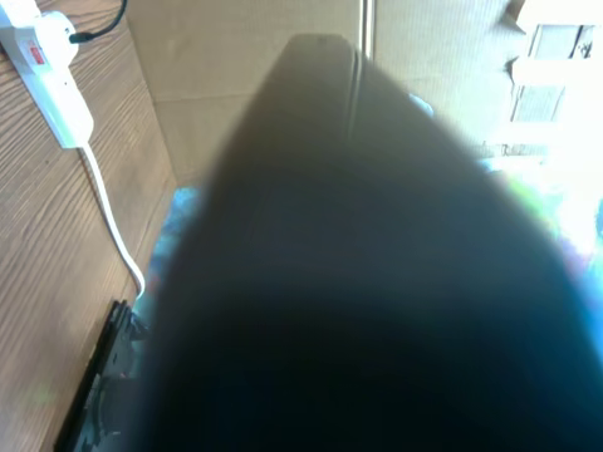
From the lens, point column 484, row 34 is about 0.764 metres away.
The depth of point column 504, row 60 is 0.797 metres.
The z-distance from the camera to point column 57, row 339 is 0.458 metres.
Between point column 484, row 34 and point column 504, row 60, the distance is 0.071 metres.
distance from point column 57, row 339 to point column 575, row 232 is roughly 1.210 metres
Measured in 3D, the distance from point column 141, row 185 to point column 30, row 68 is 0.331 metres.
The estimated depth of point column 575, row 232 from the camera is 1.111 metres.
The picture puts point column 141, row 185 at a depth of 0.733 metres.
